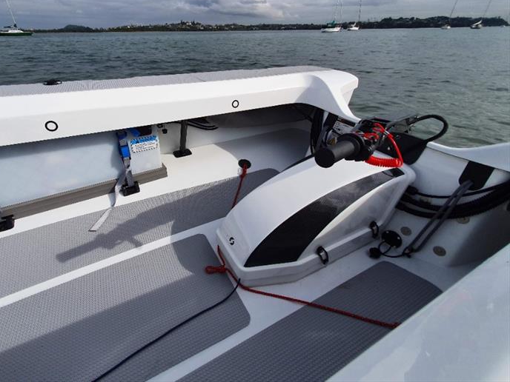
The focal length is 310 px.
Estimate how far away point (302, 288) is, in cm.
146.0
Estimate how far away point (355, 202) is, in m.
1.395
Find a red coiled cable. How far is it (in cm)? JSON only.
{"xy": [379, 159], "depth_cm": 104.3}
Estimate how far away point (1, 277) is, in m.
1.537
